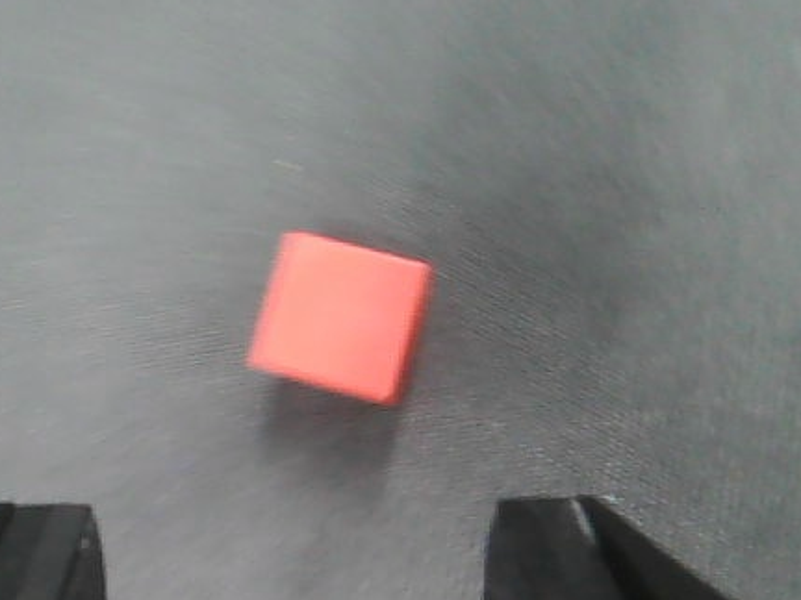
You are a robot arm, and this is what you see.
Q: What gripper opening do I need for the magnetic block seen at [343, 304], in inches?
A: 1.4 in, roughly.
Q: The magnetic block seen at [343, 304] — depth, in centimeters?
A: The depth is 21.5 cm.
